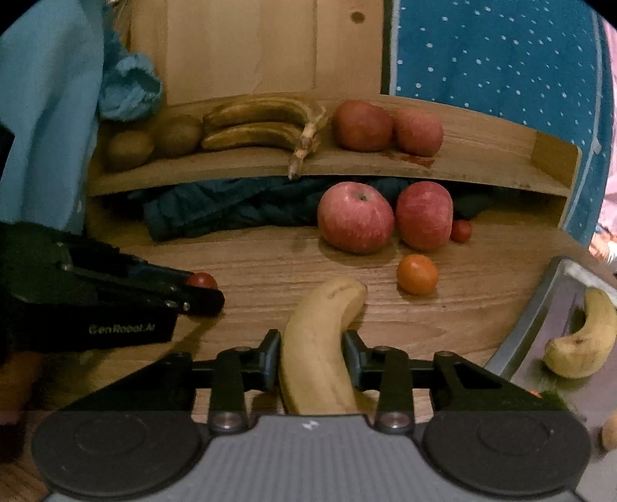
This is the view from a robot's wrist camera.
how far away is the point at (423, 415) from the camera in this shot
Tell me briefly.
Around 125mm.

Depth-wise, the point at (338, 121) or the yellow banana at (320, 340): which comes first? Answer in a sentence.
The yellow banana at (320, 340) is nearer.

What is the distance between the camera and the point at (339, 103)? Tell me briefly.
Maybe 312mm.

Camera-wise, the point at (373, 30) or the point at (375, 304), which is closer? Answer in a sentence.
The point at (375, 304) is closer.

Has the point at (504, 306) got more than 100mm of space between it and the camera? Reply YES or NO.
YES.

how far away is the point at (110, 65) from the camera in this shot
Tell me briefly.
Approximately 212mm.

